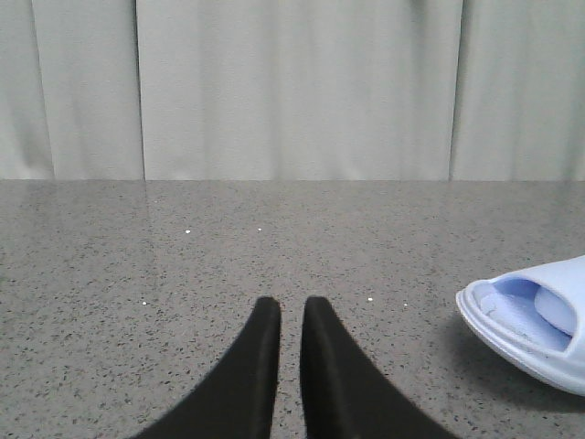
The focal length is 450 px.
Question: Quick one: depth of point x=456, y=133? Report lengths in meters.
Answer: About 0.647 m from the camera.

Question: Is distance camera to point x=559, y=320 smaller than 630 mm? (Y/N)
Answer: Y

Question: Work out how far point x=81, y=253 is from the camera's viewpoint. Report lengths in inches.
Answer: That's 15.9 in.

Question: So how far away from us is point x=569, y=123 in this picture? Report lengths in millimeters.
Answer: The camera is 665 mm from point x=569, y=123.

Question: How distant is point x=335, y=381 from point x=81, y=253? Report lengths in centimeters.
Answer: Close to 38.1 cm.

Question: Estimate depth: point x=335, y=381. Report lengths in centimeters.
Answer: 7.7 cm, roughly.

